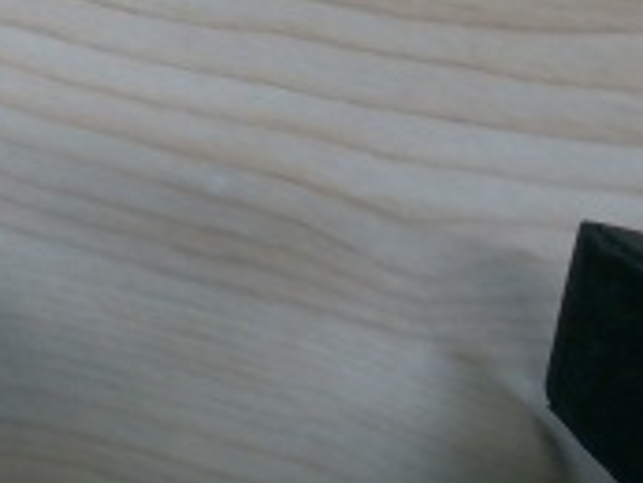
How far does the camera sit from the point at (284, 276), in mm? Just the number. 115
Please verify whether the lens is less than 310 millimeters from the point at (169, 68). yes
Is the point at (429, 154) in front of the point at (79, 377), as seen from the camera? no
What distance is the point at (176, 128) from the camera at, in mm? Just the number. 122
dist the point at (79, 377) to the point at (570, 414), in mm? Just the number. 62
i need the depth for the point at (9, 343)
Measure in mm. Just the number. 102
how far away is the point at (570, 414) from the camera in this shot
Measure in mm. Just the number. 111
